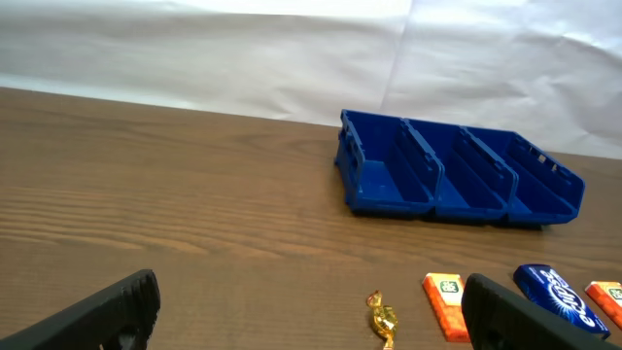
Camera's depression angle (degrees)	33°
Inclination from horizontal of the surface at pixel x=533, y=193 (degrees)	86°
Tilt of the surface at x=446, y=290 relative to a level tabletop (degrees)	4°
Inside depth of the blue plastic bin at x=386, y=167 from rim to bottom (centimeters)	8 cm
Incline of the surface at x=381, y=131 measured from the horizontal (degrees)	85°
